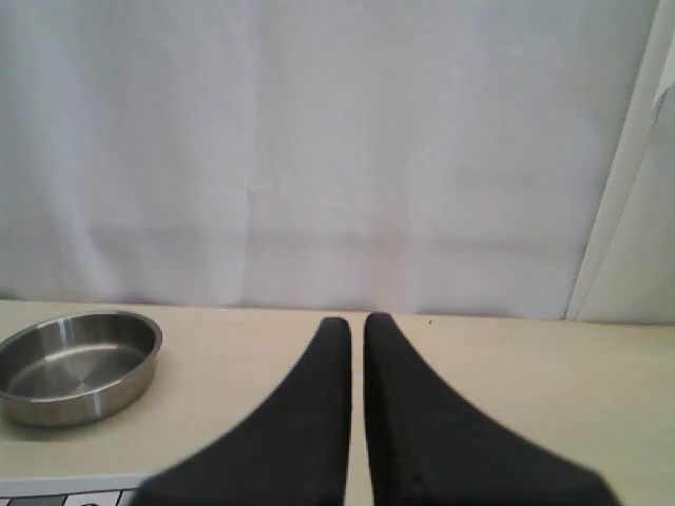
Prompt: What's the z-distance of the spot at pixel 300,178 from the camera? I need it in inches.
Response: roughly 27.7 inches

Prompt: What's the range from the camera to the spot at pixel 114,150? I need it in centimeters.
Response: roughly 70.0 centimeters

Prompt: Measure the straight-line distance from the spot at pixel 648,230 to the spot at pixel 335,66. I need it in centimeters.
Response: roughly 46.9 centimeters

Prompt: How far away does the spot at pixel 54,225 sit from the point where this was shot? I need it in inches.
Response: roughly 29.2 inches

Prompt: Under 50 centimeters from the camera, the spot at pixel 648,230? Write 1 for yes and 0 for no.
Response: 0

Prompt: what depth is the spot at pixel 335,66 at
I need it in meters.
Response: roughly 0.650 meters

